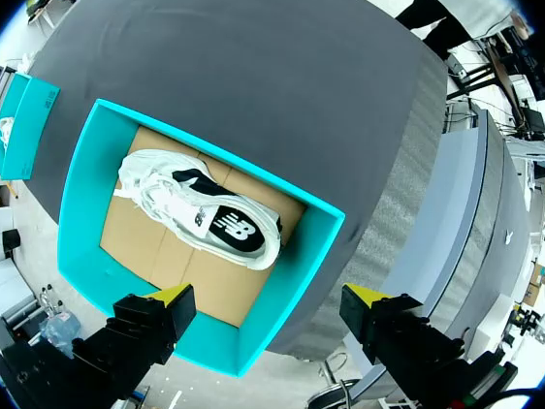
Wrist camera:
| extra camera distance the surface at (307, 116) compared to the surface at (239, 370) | 10.3 centimetres |
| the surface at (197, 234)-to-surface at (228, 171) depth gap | 8.9 centimetres |
